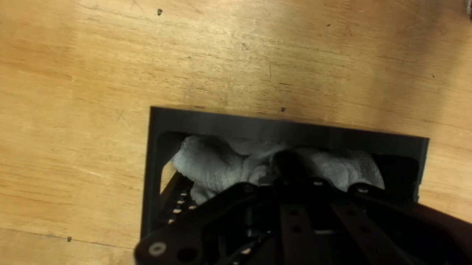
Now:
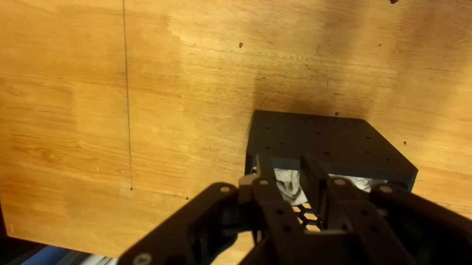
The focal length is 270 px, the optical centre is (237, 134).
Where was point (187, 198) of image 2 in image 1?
[69, 240]
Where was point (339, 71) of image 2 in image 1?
[283, 54]
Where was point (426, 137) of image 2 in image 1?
hidden
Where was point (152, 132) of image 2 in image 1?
[21, 130]
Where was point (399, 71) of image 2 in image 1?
[352, 58]
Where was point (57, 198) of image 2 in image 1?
out of view
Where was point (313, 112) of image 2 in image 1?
[253, 106]
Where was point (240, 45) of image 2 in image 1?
[159, 11]
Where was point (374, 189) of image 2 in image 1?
on the gripper
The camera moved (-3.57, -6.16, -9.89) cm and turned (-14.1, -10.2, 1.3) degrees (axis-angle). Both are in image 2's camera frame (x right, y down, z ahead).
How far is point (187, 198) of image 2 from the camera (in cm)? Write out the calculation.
Match in image 1: (69, 240)
Lens distortion: small
Corrected for the turn = (69, 240) rotated by (14.1, 10.2, -1.3) degrees = (139, 166)
Parallax in x = 139 - 187 = -48 px
Pixels from centre = 139 - 237 = -98 px
Depth = (focal length * move right - pixels from centre * move ahead) / parallax = (270 * (-3.57) - (-98) * (-9.89)) / (-48) = (-963.9 - 969.22) / (-48) = -1933.12 / (-48) = 40.3 cm
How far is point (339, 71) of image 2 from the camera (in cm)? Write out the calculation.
Match in image 1: (283, 54)
Lens distortion: small
Corrected for the turn = (283, 54) rotated by (14.1, 10.2, -1.3) degrees = (341, -34)
Parallax in y = -34 - 71 = -105 px
Pixels from centre = -34 - 134 = -168 px
Depth = (focal length * move down - pixels from centre * move ahead) / parallax = (270 * (-6.16) - (-168) * (-9.89)) / (-105) = (-1663.2 - 1661.52) / (-105) = -3324.72 / (-105) = 31.7 cm
